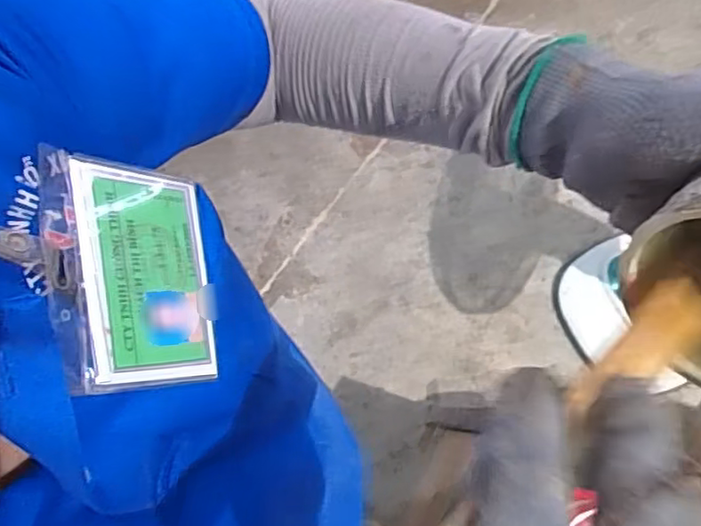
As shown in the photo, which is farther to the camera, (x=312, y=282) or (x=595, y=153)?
(x=312, y=282)

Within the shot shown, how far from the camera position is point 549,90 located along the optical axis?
268 millimetres

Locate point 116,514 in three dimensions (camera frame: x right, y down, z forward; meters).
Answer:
(-0.087, 0.094, 0.238)

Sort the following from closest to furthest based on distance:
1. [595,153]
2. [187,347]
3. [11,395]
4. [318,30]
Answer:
[11,395] → [595,153] → [187,347] → [318,30]

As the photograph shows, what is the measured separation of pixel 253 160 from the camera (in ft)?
5.337

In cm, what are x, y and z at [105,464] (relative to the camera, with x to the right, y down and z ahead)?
(-9.3, 7.6, 24.1)

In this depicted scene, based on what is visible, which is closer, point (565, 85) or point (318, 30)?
point (565, 85)

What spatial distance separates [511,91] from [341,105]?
105 millimetres

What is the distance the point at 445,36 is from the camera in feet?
1.020

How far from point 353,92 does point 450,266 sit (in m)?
1.198

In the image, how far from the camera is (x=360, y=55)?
331 millimetres

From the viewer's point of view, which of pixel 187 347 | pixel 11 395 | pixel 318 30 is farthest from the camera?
pixel 318 30

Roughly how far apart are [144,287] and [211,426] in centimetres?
7.2

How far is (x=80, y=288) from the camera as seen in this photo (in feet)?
0.829

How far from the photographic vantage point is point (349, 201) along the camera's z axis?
1.577 m

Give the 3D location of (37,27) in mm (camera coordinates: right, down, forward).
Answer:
(-125, -94, 256)

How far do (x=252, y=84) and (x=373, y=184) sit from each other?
1260 mm

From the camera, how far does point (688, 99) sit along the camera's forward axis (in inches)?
8.58

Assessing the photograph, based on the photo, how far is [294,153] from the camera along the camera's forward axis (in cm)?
162.7

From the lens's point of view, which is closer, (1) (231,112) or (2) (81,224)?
(2) (81,224)

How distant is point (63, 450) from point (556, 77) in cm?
23.7

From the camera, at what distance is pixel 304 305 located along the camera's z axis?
4.884ft

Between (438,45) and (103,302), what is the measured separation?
19.5 centimetres
